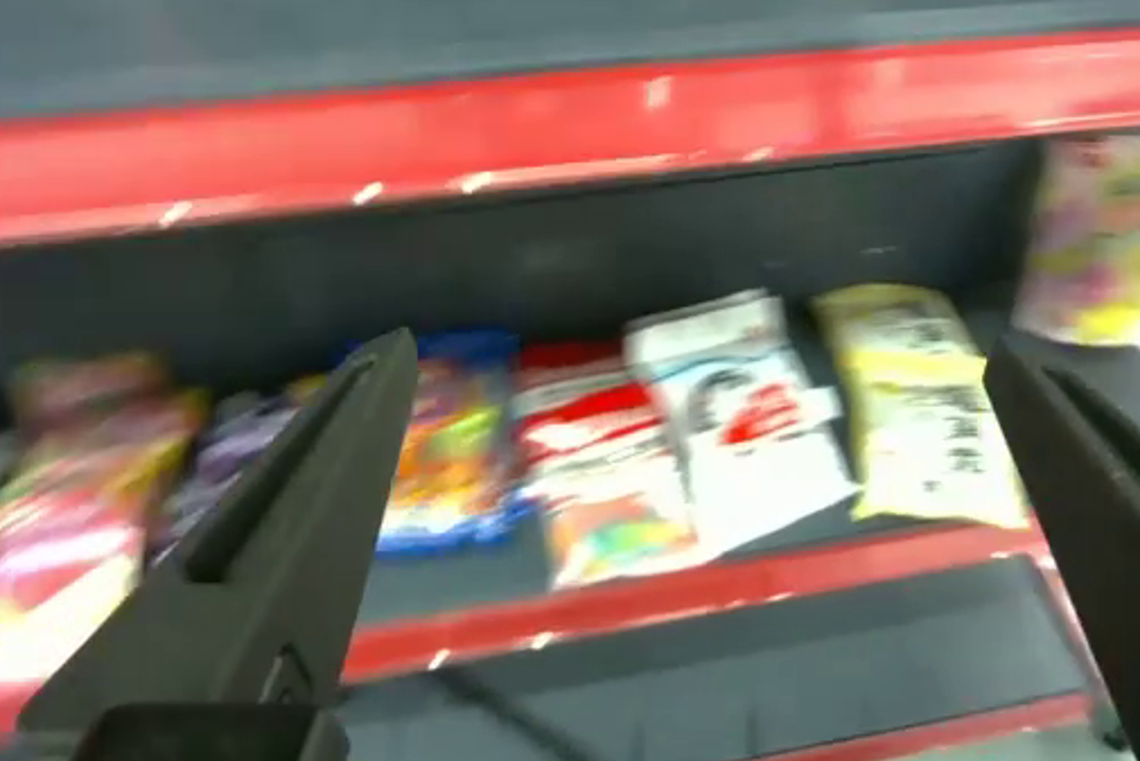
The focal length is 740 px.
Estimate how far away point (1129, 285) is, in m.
0.74
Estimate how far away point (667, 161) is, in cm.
29.9
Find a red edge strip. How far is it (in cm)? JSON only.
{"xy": [143, 168], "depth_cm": 27.5}
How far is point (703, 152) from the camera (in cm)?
30.1
